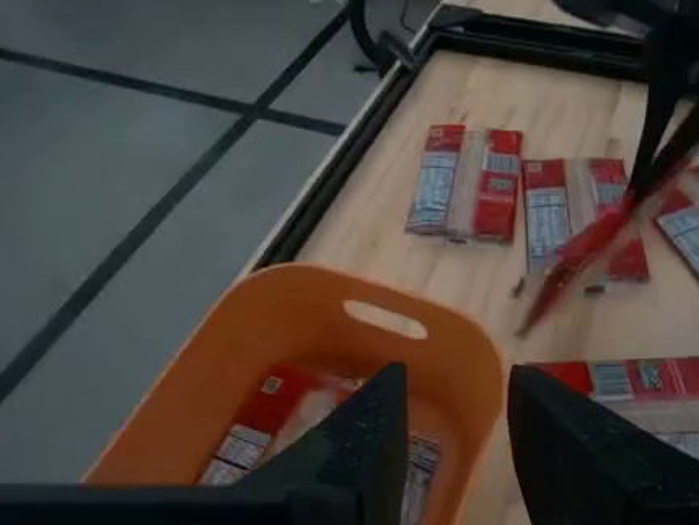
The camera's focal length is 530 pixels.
Query: left or right of the jaws: the orange basket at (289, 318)
Result: It's left for the orange basket.
Query: How far away does the orange basket sit from the point where this was shot?
Result: It's about 371 mm away.
